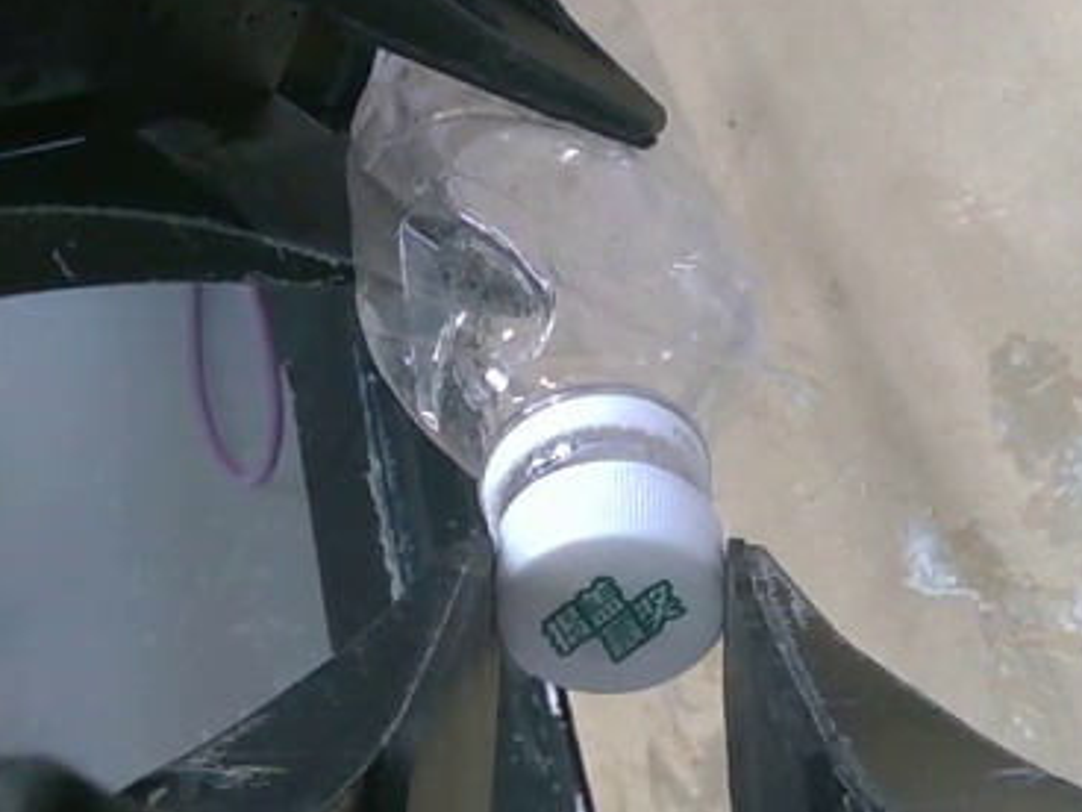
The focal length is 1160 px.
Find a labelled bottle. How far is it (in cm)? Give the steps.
Location: (554, 278)
Endpoints: (383, 373), (748, 373)
Apparent size = 748 - 383 = 365 px
True size ≈ 5.9 cm
Distance = focal length × true size / apparent size = 1160 × 5.9 / 365 = 18.8 cm
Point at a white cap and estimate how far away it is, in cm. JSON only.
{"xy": [613, 545], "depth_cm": 13.6}
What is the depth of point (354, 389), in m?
0.48
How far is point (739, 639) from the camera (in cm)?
11.4
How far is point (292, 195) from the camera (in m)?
0.23
